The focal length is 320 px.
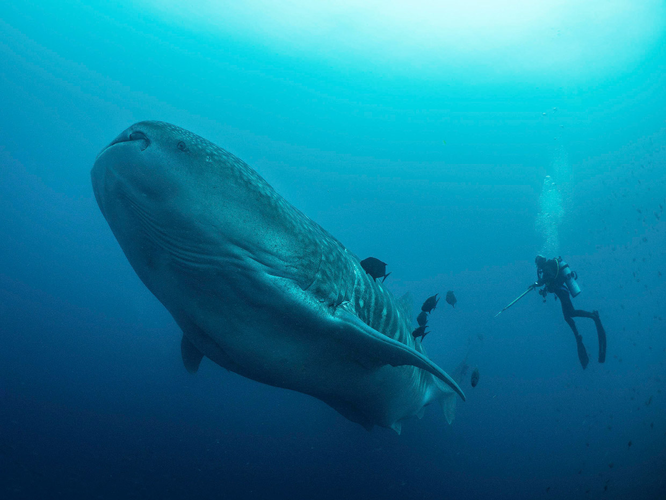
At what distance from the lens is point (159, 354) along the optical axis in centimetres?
2523

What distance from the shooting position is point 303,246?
2578 millimetres

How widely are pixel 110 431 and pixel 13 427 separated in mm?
3043

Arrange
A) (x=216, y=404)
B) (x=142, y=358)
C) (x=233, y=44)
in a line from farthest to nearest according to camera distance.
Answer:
(x=233, y=44), (x=142, y=358), (x=216, y=404)

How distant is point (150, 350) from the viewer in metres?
25.8

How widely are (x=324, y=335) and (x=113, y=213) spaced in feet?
6.06

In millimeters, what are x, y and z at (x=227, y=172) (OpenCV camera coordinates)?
(-733, -538, 2260)

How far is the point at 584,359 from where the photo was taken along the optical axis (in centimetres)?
1221

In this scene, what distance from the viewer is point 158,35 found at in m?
42.2

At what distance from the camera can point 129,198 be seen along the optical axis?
6.77 feet

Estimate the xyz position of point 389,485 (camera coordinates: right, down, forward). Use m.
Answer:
(1.48, 6.14, 8.44)

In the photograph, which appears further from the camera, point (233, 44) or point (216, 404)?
point (233, 44)

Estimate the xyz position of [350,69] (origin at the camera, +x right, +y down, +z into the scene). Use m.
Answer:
(2.17, -21.81, 39.03)

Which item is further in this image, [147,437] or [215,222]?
[147,437]

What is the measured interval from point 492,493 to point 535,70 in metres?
36.1

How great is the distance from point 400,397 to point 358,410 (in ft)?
2.30

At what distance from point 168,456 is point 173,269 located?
10062 millimetres

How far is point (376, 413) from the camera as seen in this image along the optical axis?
4.68 meters

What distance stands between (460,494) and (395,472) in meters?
1.89

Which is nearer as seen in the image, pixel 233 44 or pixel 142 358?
pixel 142 358

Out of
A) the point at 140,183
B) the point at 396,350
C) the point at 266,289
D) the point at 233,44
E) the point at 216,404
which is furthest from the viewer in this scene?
the point at 233,44

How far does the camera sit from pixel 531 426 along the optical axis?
58.4 feet

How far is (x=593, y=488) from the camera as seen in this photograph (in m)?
10.6
